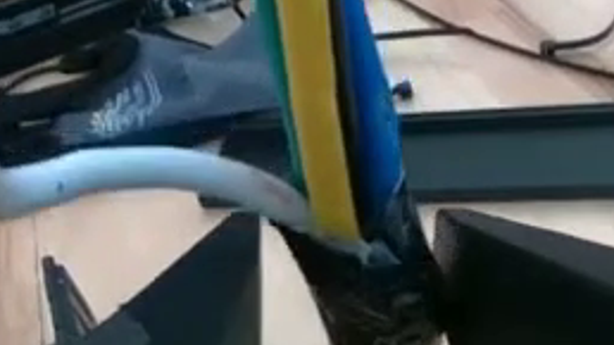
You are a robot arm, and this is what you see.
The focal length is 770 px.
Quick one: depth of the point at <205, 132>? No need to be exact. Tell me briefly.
I'd say 39 centimetres.
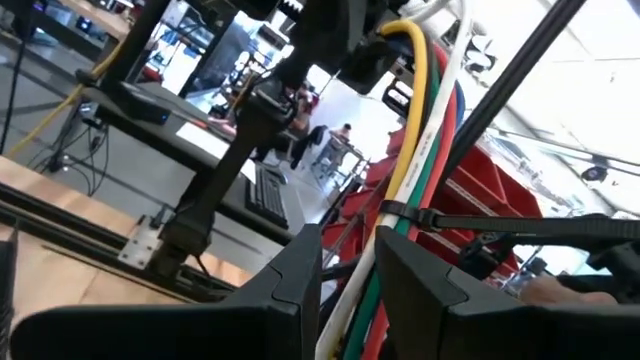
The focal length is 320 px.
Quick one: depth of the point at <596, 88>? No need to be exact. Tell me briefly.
I'd say 312 centimetres.
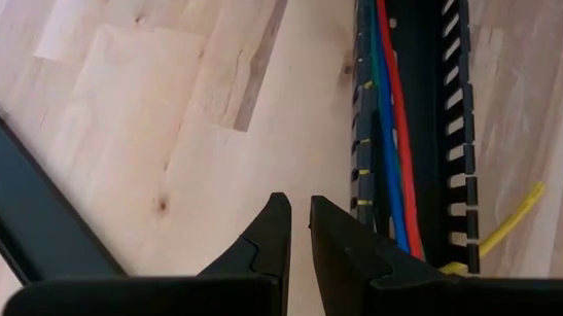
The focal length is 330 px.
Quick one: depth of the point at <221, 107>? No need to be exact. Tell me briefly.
I'd say 21 centimetres.
